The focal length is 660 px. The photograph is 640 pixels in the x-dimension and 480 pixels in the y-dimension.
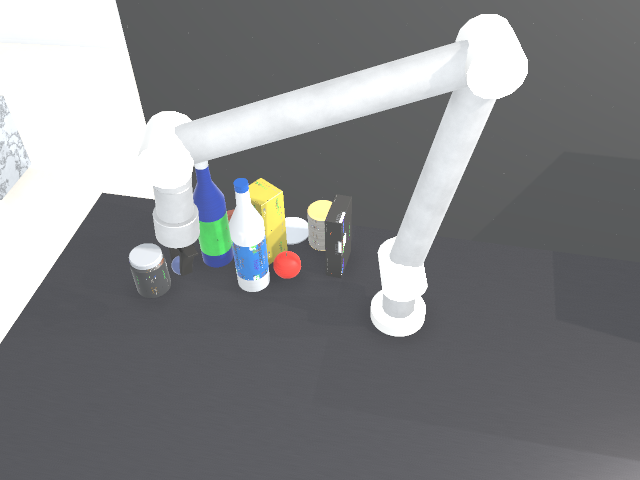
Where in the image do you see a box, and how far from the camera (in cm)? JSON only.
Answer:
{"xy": [338, 235], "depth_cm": 146.8}

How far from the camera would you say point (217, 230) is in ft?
4.982

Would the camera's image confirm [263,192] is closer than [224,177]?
Yes

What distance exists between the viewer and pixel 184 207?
3.943ft

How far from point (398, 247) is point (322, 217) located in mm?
301

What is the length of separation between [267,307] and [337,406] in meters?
0.301

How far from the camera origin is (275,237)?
1565 millimetres

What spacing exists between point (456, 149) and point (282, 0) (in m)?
0.783

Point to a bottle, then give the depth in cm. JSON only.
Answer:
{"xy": [212, 219], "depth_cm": 149.1}

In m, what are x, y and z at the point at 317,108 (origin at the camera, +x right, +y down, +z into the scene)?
(-0.004, -0.210, 1.054)

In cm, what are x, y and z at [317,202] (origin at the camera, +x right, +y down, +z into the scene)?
(-0.6, -9.1, 159.6)

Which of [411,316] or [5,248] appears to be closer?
[411,316]

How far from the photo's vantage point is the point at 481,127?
1.095 meters

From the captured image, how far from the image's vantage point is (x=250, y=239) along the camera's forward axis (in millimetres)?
1422

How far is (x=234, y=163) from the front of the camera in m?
2.082

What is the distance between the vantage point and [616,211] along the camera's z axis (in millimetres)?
1906

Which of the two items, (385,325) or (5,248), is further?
(5,248)

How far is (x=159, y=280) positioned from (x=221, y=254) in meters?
0.161

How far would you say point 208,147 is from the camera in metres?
1.098
